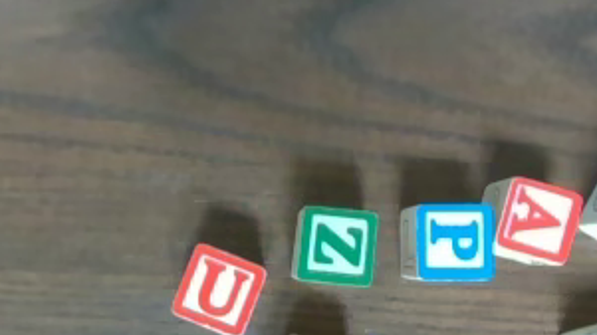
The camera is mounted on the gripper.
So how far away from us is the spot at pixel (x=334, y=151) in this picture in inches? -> 11.6 in.
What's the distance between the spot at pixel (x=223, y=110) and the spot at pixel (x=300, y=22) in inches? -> 2.1 in.
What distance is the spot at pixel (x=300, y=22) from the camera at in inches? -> 11.8 in.
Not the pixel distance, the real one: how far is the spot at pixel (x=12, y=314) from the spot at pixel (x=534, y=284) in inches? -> 9.1 in.
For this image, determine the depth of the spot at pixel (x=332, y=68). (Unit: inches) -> 11.8 in.
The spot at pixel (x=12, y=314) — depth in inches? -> 10.7 in.
